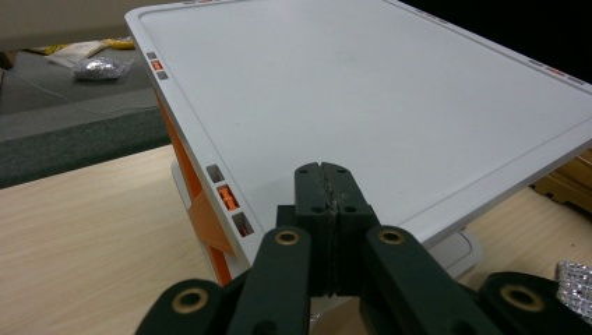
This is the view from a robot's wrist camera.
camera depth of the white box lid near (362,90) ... 7 inches
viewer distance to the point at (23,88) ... 58 inches
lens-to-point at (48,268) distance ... 10 inches
